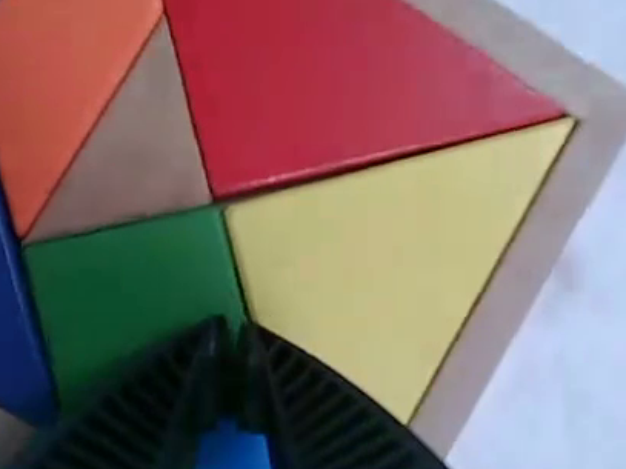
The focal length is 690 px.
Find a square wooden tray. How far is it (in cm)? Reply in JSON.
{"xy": [546, 220], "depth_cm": 13.3}
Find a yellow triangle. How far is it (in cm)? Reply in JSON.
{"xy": [392, 259], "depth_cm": 13.1}
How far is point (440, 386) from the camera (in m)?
0.132
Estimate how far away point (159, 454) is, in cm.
9.8
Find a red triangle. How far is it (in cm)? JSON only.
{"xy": [302, 53], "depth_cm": 12.9}
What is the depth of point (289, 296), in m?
0.129
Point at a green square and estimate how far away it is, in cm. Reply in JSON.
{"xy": [125, 291], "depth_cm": 12.5}
